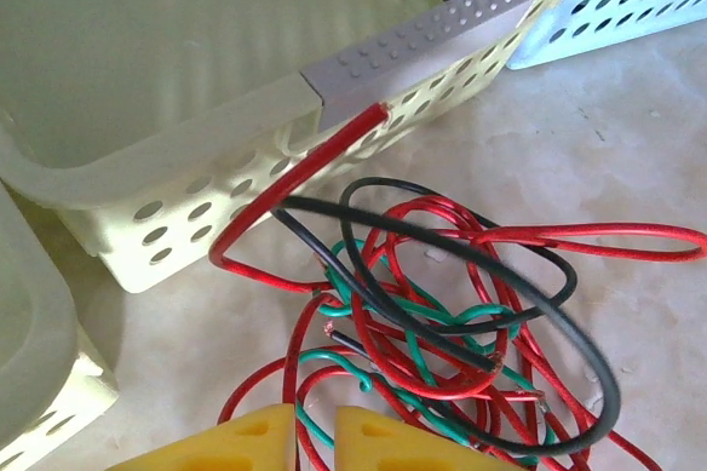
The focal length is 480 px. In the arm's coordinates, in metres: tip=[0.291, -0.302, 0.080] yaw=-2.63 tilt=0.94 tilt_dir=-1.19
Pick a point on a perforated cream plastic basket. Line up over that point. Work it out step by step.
Perforated cream plastic basket: at (138, 95)
Spot straight below the gripper: (279, 454)
Offset right in the image ≈ -0.066 m
Offset up in the image ≈ 0.137 m
Image right, in the arm's axes = (cos(yaw), sin(yaw)) = (cos(-2.63), sin(-2.63)) = (-0.872, -0.490)
Image up, in the arm's axes = (-sin(yaw), cos(yaw)) = (0.490, -0.872)
Move = offset right × image right + offset up × image up = -0.066 × (-0.872, -0.490) + 0.137 × (0.490, -0.872) = (0.125, -0.087) m
Target = tip + move = (0.291, -0.302) + (0.125, -0.087) = (0.416, -0.389) m
Distance to move = √(0.125² + (-0.087)²) = 0.152 m
Already lined up (within 0.02 m)? 0.152 ≥ 0.02, so no
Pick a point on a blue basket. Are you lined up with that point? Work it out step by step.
Blue basket: at (619, 3)
Spot straight below the gripper: (279, 454)
Offset right in the image ≈ 0.142 m
Offset up in the image ≈ 0.189 m
Image right, in the arm's axes = (cos(yaw), sin(yaw)) = (cos(-2.63), sin(-2.63)) = (-0.872, -0.490)
Image up, in the arm's axes = (-sin(yaw), cos(yaw)) = (0.490, -0.872)
Move = offset right × image right + offset up × image up = 0.142 × (-0.872, -0.490) + 0.189 × (0.490, -0.872) = (-0.031, -0.234) m
Target = tip + move = (0.291, -0.302) + (-0.031, -0.234) = (0.260, -0.536) m
Distance to move = √((-0.031)² + (-0.234)²) = 0.236 m
Lined up (within 0.02 m)? 0.236 ≥ 0.02, so no
